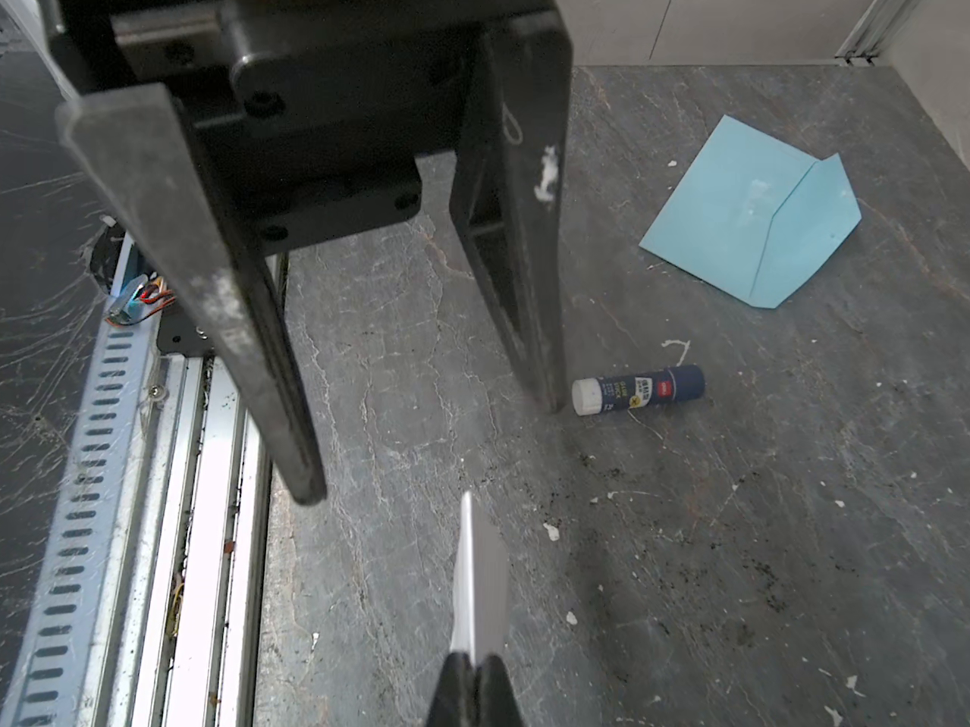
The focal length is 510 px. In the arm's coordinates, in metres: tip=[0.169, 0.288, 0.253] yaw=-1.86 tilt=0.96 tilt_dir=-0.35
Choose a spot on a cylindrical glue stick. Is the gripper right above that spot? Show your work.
Cylindrical glue stick: pixel (640, 390)
Spot straight below the gripper: (434, 676)
Gap right in the picture ≈ 0.145 m
Gap up in the picture ≈ 0.175 m
Picture right, in the arm's axes = (cos(yaw), sin(yaw)) = (cos(-1.86), sin(-1.86)) = (-0.285, -0.958)
Picture up, in the arm's axes = (-sin(yaw), cos(yaw)) = (0.958, -0.285)
Move = gap right · picture right + gap up · picture up = 0.145 · (-0.285, -0.958) + 0.175 · (0.958, -0.285) = (0.126, -0.189) m
Target = tip + move = (0.169, 0.288) + (0.126, -0.189) = (0.295, 0.099) m
Distance to move = √(0.126² + (-0.189)²) = 0.227 m
Lined up (within 0.02 m)? 0.227 ≥ 0.02, so no
